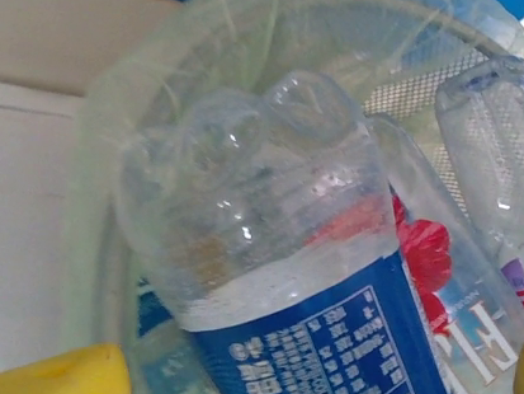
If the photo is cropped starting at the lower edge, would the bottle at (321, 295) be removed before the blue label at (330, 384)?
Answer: No.
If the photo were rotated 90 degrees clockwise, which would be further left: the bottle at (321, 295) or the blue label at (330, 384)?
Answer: The blue label.
